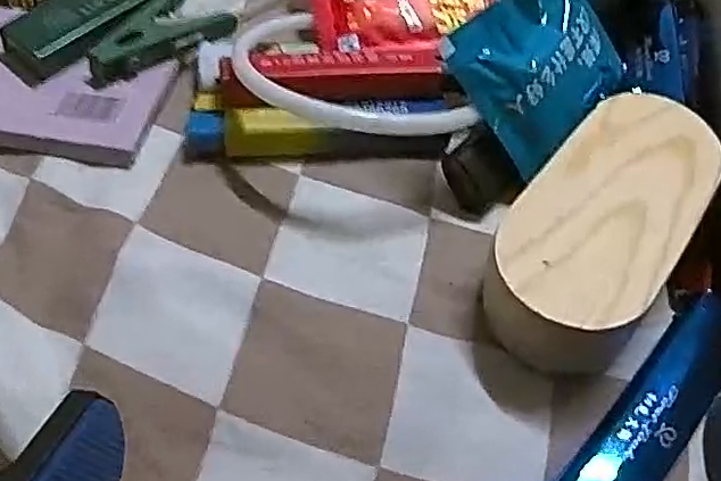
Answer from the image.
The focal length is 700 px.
Compute the depth of the oval wooden board @ column 587, row 246 in camera coordinates.
=> approximately 0.166 m
I need the width of the oval wooden board @ column 587, row 246.
=> approximately 0.042 m
